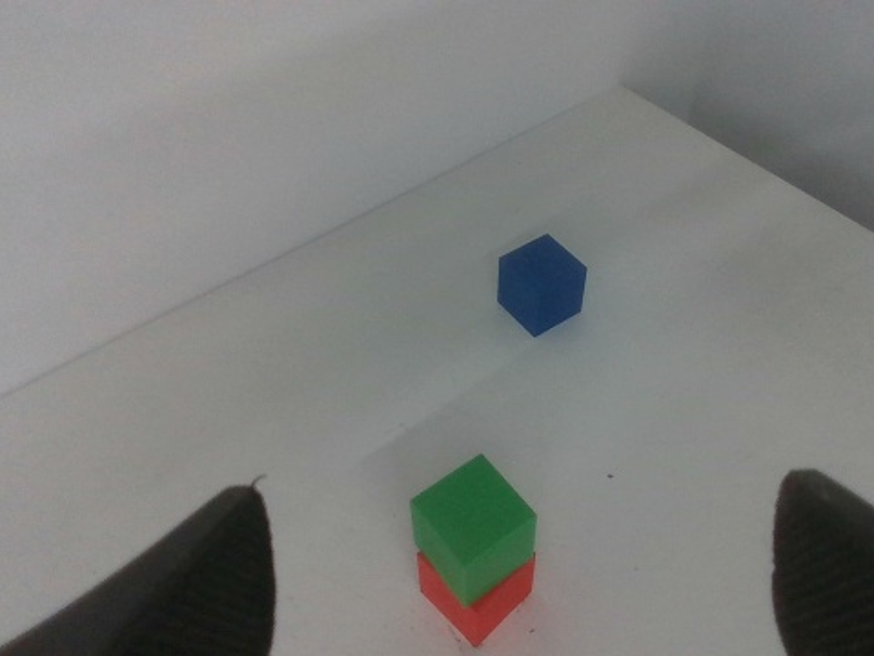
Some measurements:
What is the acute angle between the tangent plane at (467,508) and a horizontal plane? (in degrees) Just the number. 5
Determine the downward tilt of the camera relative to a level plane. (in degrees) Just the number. 49
